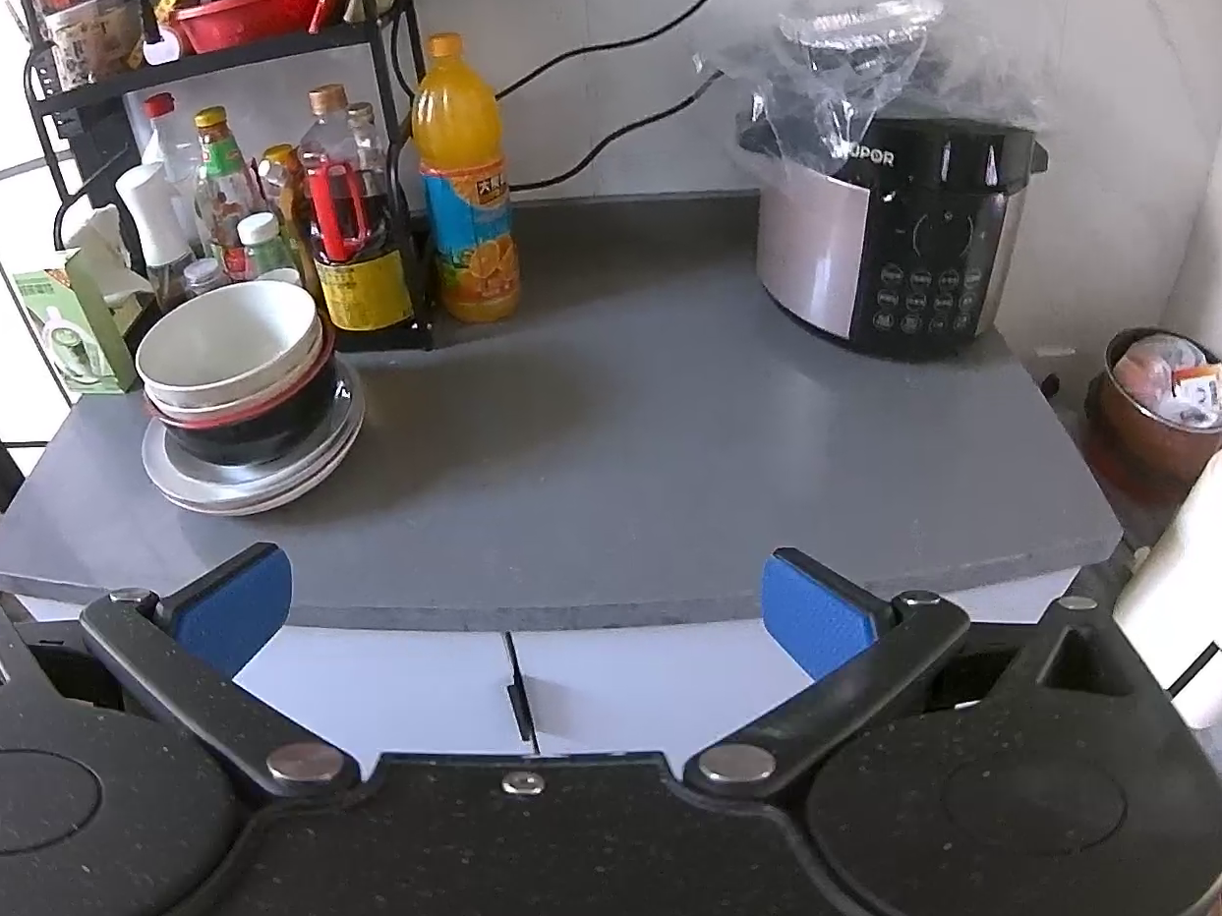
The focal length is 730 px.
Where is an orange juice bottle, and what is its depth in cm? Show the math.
Position in the image: (455, 122)
Edges: (424, 182), (506, 172)
Span in the image = √((506 − 424)² + (182 − 172)²) = 83 px
Physical span ≈ 7.5 cm
Distance = focal length × physical span / span in the image = 730 × 7.5 / 83 = 66.0 cm
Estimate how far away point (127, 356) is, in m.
0.720
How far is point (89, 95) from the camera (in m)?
0.607
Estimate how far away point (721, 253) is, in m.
0.805
